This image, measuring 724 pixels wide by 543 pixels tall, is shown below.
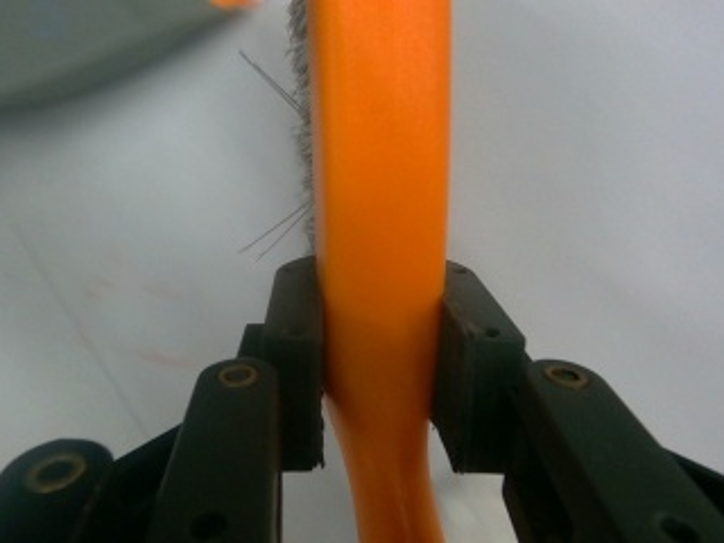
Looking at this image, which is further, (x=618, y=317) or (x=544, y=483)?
(x=618, y=317)

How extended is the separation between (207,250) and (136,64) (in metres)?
0.08

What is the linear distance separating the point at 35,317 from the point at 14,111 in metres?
0.09

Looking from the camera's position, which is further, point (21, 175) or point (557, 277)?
point (21, 175)

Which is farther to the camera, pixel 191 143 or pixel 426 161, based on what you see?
pixel 191 143

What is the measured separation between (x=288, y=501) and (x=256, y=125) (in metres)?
0.13

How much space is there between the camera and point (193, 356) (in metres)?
0.16

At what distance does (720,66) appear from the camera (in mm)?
166

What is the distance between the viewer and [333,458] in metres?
0.14

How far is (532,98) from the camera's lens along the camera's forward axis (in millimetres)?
169

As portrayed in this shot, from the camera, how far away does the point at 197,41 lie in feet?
0.61

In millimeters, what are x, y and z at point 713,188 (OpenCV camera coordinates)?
(107, -25, 157)

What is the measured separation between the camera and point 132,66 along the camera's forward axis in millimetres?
186

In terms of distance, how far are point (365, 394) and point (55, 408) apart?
0.13 meters

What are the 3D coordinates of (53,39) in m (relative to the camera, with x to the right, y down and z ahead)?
(-0.127, -0.095, 0.192)

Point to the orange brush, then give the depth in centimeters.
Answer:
(381, 170), 8.1 centimeters

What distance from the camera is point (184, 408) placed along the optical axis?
155mm

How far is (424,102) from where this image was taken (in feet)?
0.26
